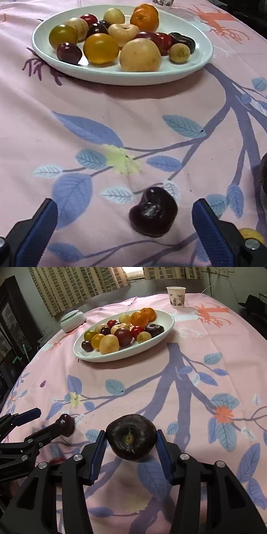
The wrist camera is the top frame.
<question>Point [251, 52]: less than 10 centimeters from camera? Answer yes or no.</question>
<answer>no</answer>
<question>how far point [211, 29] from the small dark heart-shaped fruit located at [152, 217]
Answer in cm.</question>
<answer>41 centimeters</answer>
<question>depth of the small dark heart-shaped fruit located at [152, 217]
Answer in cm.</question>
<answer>12 centimeters</answer>
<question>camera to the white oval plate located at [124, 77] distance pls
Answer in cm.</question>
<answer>20 centimeters</answer>
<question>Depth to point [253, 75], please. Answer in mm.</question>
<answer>295 millimeters</answer>
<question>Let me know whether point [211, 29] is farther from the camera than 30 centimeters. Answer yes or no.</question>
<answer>yes</answer>
